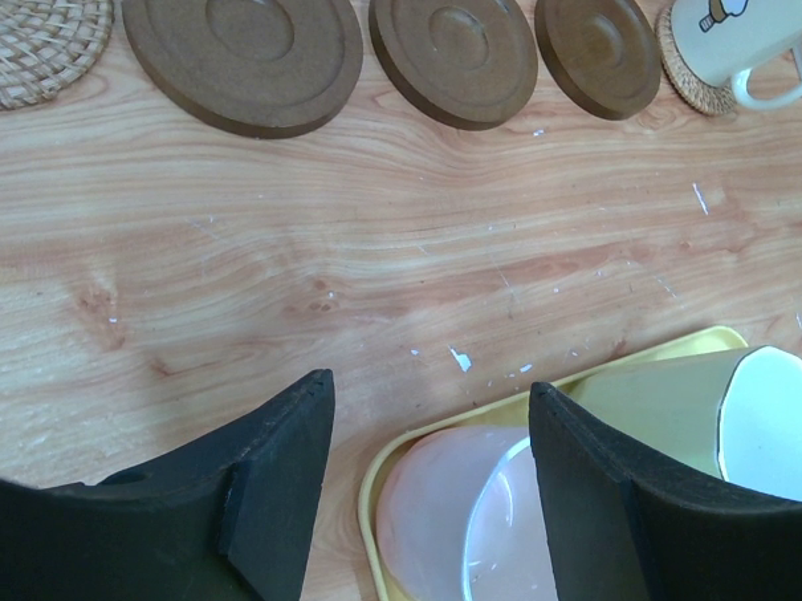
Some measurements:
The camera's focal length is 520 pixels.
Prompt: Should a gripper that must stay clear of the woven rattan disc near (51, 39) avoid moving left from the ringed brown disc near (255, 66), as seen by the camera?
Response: Yes.

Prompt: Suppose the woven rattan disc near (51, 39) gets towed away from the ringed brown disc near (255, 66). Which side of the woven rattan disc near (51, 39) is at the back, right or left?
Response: Right.

